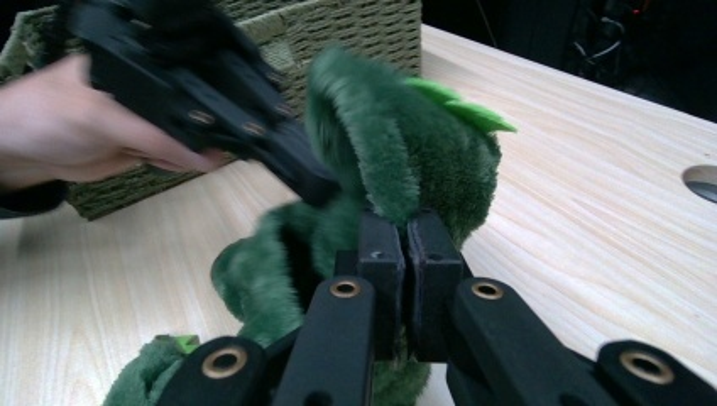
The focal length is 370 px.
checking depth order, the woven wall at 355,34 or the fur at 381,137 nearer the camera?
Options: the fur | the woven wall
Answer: the fur
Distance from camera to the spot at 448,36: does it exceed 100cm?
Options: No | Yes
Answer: No
